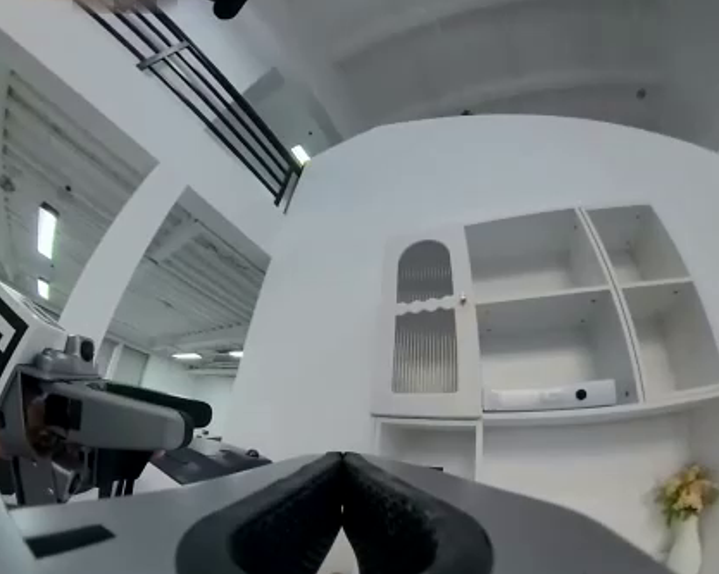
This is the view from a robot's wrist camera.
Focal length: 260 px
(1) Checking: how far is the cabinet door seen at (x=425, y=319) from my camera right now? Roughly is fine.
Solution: roughly 0.8 m
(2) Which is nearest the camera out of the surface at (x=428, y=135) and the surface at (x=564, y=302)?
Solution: the surface at (x=564, y=302)
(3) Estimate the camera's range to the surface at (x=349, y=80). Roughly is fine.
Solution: roughly 3.5 m
